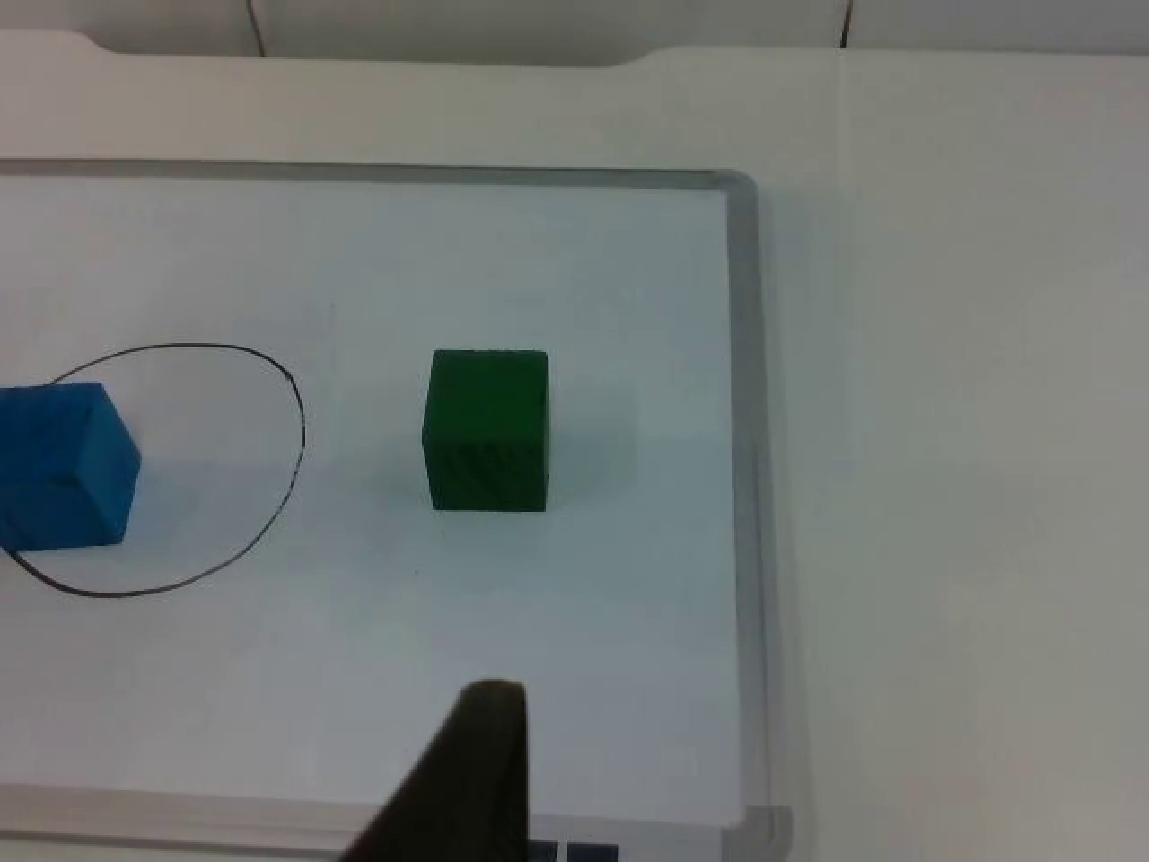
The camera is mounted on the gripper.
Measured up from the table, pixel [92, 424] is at 5.3 cm.
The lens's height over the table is 37.7 cm.
